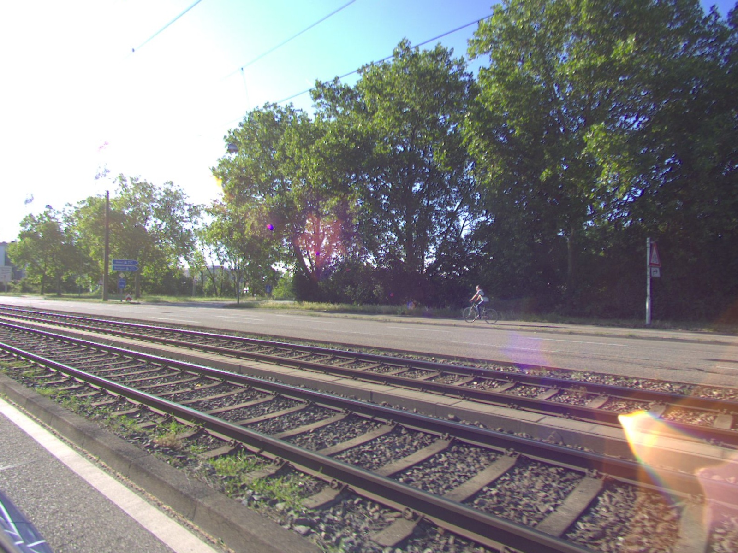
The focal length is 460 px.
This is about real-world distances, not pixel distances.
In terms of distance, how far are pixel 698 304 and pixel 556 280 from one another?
8701mm

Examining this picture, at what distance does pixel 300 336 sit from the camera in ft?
48.4

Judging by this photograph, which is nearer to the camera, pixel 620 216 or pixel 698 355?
pixel 698 355

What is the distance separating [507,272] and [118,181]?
4720 centimetres

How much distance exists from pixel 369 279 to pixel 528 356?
2592 cm

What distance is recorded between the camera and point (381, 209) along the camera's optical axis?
2779 centimetres

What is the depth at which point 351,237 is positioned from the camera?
112 feet

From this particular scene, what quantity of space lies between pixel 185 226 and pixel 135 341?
4638 cm

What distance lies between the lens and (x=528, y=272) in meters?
25.5

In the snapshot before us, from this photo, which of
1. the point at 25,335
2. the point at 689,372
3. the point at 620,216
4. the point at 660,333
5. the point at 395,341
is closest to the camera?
the point at 689,372

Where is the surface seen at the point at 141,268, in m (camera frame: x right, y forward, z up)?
(-24.76, 49.74, 0.87)

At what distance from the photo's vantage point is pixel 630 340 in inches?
625

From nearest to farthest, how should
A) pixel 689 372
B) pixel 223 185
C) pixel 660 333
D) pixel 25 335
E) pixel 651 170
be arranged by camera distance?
pixel 689 372, pixel 25 335, pixel 660 333, pixel 651 170, pixel 223 185

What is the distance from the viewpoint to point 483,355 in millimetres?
10615

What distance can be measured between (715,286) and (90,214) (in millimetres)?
58682

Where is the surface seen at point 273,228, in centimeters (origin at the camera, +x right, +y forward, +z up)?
(-669, 3214, 327)

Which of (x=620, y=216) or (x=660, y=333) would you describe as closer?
(x=660, y=333)

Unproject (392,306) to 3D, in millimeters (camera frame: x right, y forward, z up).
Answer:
(1743, 33537, -2124)

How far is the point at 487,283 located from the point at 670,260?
9.24 meters

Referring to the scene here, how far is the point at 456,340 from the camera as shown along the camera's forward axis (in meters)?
14.5

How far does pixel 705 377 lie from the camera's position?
7.98m

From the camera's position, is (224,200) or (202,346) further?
(224,200)

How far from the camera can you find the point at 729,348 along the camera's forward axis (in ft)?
45.2
